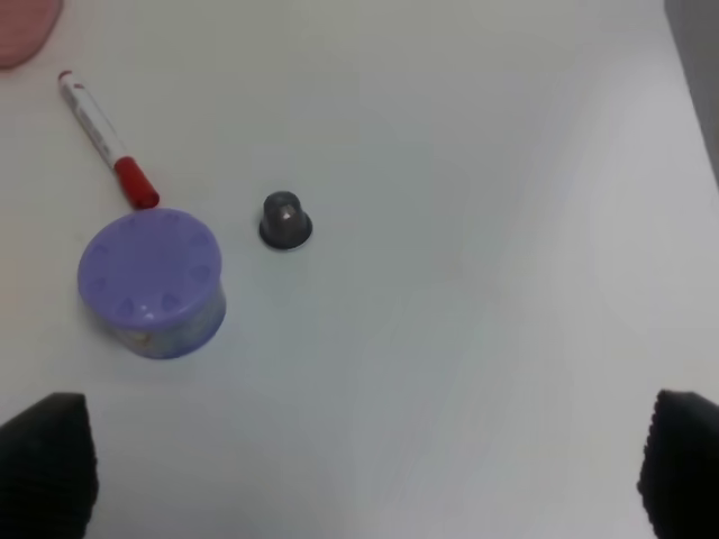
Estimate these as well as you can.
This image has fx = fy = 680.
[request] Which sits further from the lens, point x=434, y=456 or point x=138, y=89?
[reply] point x=138, y=89
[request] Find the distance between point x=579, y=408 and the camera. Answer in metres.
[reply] 0.391
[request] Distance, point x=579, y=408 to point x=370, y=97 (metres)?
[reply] 0.285
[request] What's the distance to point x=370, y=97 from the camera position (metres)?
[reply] 0.538
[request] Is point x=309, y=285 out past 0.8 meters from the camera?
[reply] No
